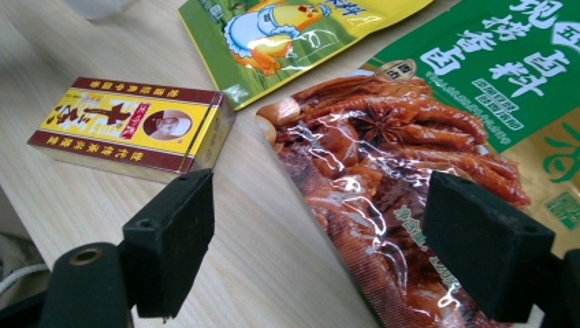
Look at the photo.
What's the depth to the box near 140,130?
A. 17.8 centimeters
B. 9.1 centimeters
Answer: A
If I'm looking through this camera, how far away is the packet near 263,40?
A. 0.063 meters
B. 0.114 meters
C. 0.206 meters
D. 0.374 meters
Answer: C
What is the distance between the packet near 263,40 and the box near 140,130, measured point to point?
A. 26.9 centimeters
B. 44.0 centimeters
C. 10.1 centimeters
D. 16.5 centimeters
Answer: C
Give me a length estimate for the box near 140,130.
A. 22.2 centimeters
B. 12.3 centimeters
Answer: B
